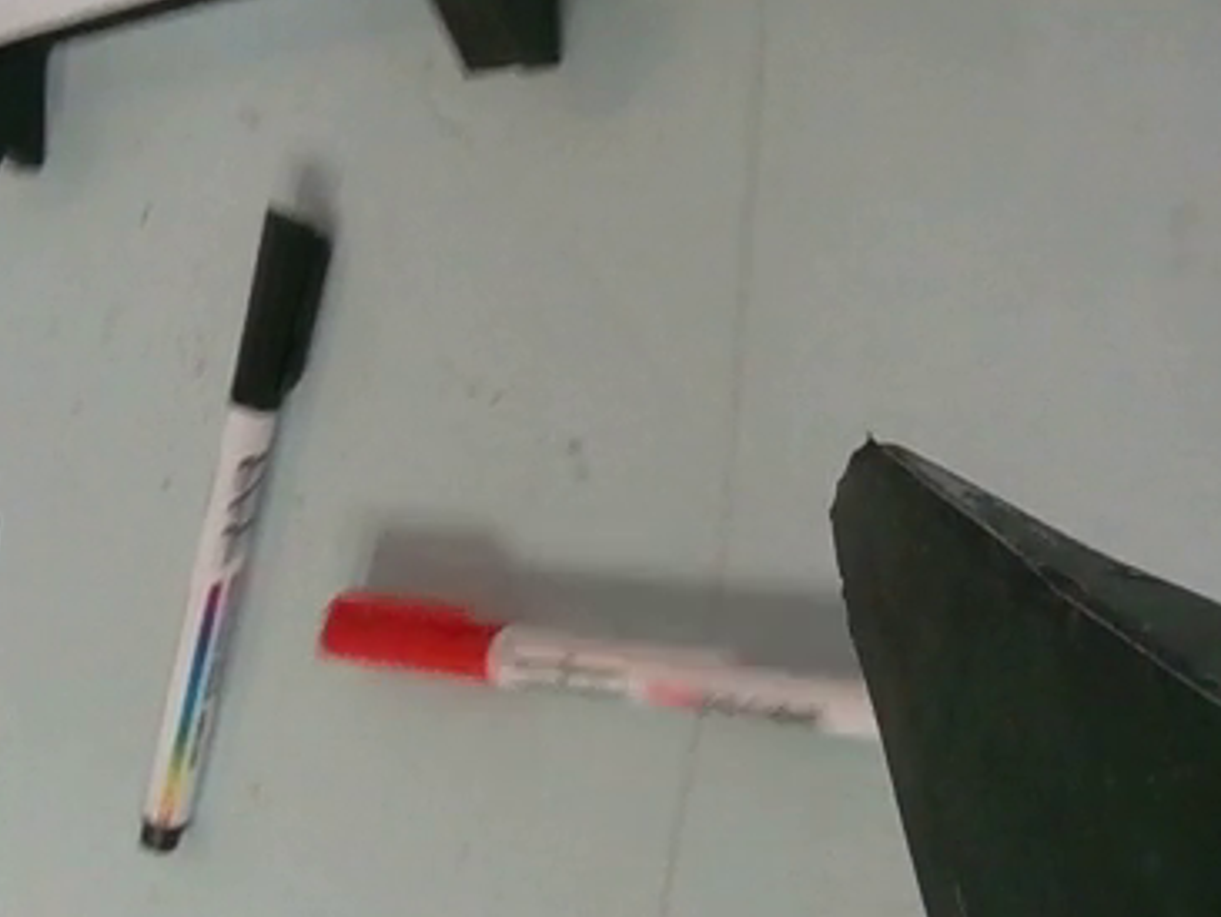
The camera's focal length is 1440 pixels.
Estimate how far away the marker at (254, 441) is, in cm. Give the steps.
Physical size: about 13.9 cm
Edges: (171, 847), (301, 218)
Apparent size = sqrt((301 - 171)^2 + (847 - 218)^2) = 642 px
Depth = focal length * physical size / apparent size = 1440 * 13.9 / 642 = 31.2 cm
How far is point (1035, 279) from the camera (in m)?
0.212
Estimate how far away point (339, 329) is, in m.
0.295
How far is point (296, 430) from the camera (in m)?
0.302
